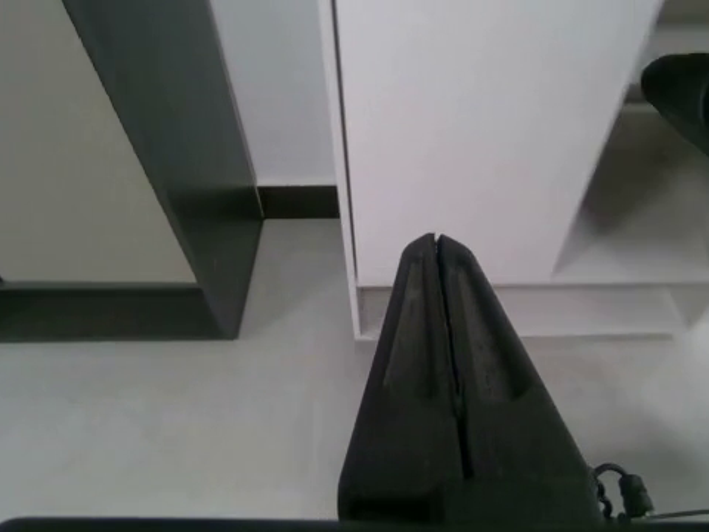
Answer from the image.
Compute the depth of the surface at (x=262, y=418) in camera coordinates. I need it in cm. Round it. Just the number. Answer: 71
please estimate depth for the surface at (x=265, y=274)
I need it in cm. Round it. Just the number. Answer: 89
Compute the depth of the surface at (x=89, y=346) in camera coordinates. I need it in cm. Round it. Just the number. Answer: 81
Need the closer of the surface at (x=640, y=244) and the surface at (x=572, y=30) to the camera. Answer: surface at (x=572, y=30)
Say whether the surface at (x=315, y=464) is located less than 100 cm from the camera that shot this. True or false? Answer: True.
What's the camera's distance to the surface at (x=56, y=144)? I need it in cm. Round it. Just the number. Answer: 52
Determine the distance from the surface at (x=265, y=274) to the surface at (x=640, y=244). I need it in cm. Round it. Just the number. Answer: 62
